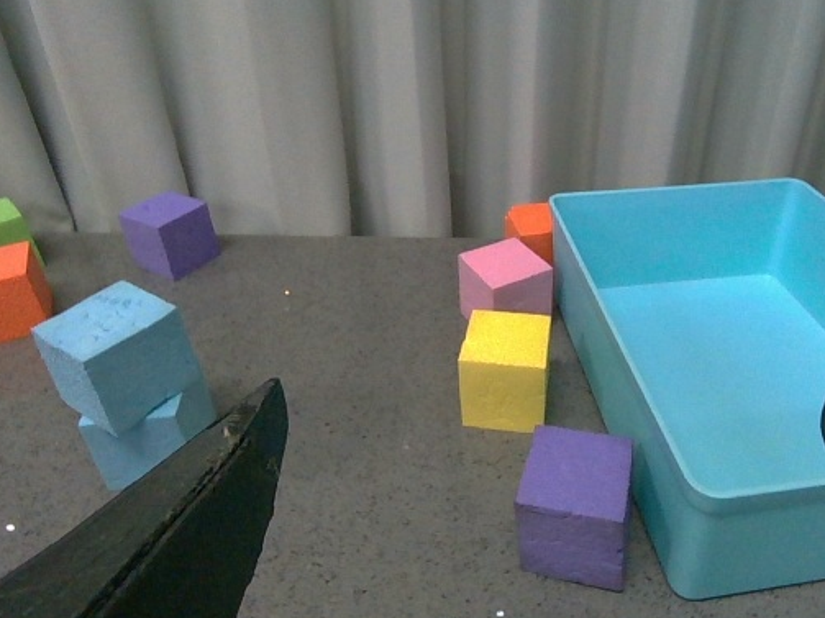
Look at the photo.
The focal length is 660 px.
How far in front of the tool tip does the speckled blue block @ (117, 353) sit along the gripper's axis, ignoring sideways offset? 21.5cm along the approach axis.
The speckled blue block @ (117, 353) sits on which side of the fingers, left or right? Hmm, left.
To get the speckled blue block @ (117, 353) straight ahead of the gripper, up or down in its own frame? It's down.
